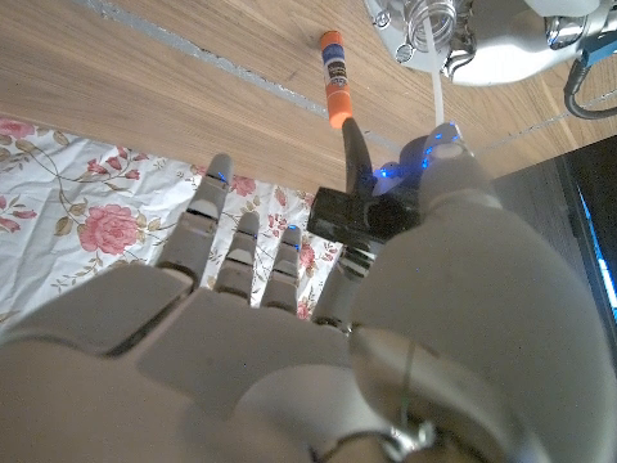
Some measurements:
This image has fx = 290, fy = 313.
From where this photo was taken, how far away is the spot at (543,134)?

24.3 inches

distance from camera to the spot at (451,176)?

3.6 inches

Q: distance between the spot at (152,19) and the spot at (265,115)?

7.4 inches

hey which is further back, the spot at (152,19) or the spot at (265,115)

the spot at (265,115)

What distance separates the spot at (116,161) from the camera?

20.1 inches

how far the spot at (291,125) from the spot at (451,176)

17.5 inches

